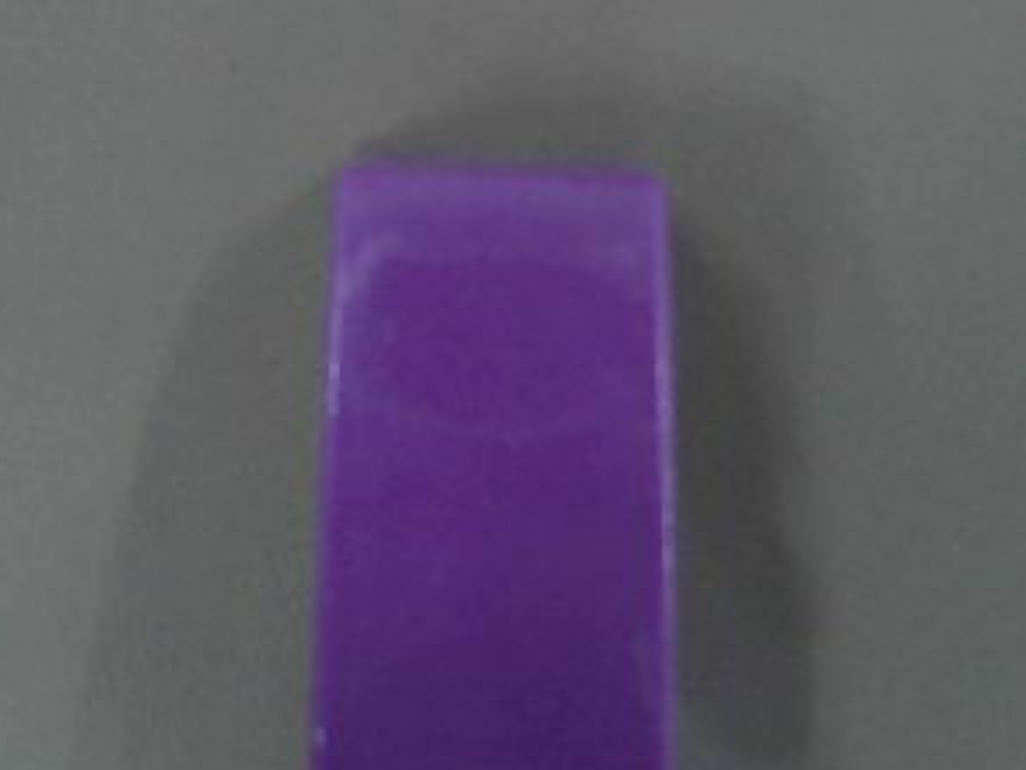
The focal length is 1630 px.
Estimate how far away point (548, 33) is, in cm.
17.4
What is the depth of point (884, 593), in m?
0.179
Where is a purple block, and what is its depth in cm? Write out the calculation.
Position in the image: (498, 428)
Edge pixels: (323, 570), (669, 581)
Size in pixels = sqrt((669 - 323)^2 + (581 - 570)^2) = 346 px
Real size: about 3.2 cm
Depth = focal length * real size / size in pixels = 1630 * 3.2 / 346 = 15.1 cm
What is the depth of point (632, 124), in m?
0.174
